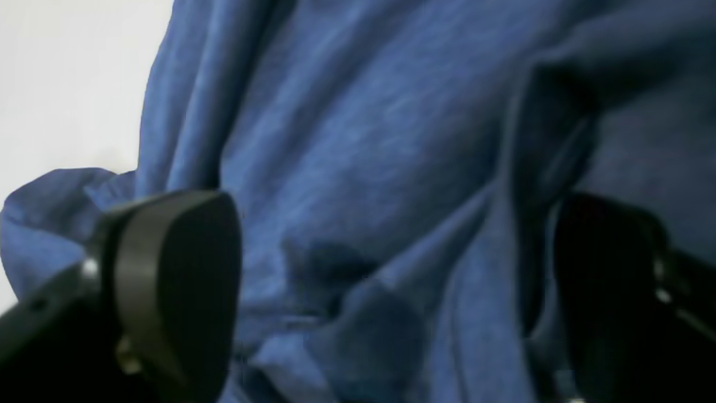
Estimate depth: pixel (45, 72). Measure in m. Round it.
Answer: 0.32 m
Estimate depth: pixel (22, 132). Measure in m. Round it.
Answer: 0.33 m
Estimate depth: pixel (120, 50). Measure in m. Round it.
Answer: 0.27 m
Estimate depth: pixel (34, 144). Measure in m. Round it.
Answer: 0.32 m
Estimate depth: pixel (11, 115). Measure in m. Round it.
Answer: 0.34 m
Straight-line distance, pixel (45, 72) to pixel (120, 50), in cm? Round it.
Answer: 7 cm
